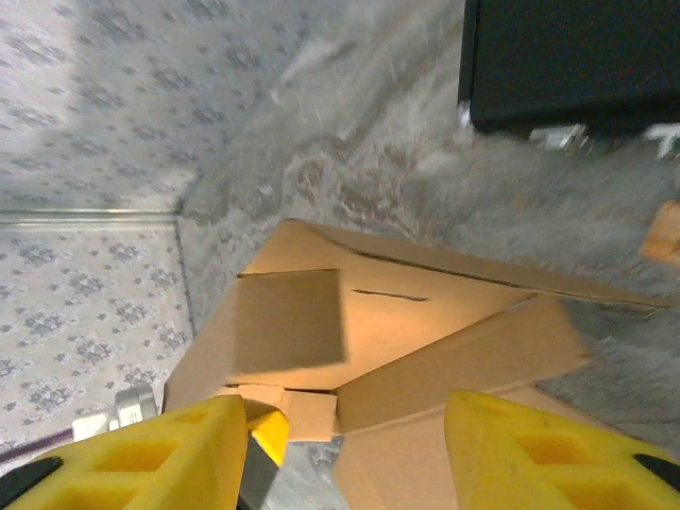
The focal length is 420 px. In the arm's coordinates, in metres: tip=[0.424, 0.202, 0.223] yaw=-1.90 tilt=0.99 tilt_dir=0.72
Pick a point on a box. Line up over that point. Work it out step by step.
Box: at (279, 328)
Where the gripper would land: (652, 313)
Error right in the image ≈ -0.051 m
Error up in the image ≈ 0.011 m (as if seen from straight overhead; perspective puts the point's pixel below the landing spot)
Image right, in the arm's axes = (cos(yaw), sin(yaw)) = (cos(-1.90), sin(-1.90)) = (-0.323, -0.946)
Image up, in the arm's axes = (-sin(yaw), cos(yaw)) = (0.946, -0.323)
Move = error right × image right + error up × image up = -0.051 × (-0.323, -0.946) + 0.011 × (0.946, -0.323) = (0.027, 0.045) m
Target = tip + move = (0.424, 0.202) + (0.027, 0.045) = (0.451, 0.247) m
Distance to move = √(0.027² + 0.045²) = 0.052 m
Lined up before the move (within 0.02 m)? 0.052 ≥ 0.02, so no
